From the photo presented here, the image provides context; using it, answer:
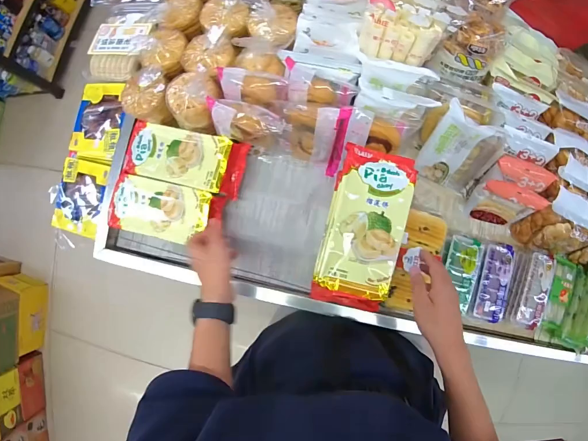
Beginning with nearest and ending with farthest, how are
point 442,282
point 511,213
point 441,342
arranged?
point 441,342 < point 442,282 < point 511,213

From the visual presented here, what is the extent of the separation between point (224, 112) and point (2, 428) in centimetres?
167.9

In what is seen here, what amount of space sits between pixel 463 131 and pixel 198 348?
21.79 inches

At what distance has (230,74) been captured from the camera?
1.828 ft

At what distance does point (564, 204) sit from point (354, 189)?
16.68 inches

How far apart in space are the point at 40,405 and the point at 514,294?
2127 millimetres

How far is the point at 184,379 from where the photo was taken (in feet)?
1.37

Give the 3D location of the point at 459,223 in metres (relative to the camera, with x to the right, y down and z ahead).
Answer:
(0.362, -0.002, 0.720)

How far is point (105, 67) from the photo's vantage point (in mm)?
658

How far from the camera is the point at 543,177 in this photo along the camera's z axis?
0.56 meters

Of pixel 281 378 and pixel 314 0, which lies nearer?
pixel 281 378

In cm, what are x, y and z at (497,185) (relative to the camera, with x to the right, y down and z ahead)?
(37.4, -7.5, 57.9)

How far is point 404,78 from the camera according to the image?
55.1 centimetres

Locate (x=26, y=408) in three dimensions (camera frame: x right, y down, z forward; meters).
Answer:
(-1.359, 0.884, 1.210)

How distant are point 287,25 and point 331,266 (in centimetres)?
44.6

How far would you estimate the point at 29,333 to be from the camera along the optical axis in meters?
1.28

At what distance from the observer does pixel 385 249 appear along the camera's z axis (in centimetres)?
50.3

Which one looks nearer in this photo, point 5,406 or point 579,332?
point 579,332

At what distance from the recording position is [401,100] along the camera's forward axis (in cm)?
54.9

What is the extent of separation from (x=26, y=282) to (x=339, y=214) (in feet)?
5.25

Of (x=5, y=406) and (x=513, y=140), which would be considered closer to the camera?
(x=513, y=140)

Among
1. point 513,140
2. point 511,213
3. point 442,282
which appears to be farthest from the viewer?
point 511,213

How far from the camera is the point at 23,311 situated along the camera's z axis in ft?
4.07
